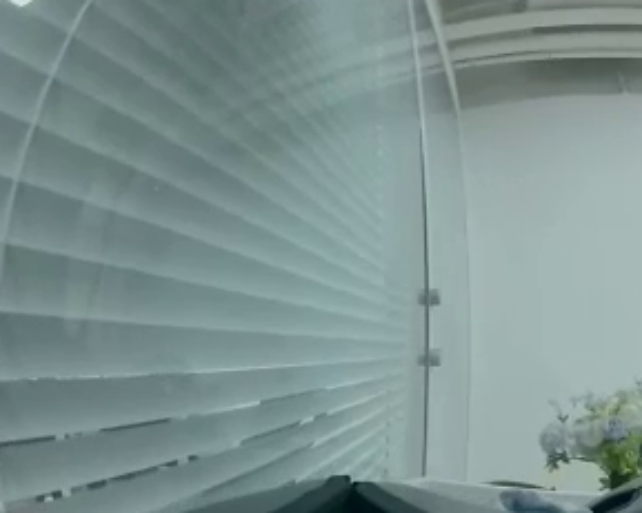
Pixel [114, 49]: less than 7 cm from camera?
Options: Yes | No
No
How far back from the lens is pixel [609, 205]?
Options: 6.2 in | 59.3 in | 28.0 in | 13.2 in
59.3 in
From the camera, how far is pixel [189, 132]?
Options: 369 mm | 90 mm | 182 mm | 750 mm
182 mm
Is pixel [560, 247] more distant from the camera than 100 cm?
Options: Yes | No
Yes
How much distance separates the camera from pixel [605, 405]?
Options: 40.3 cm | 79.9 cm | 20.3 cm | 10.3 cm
40.3 cm
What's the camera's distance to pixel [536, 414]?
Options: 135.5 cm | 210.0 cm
135.5 cm
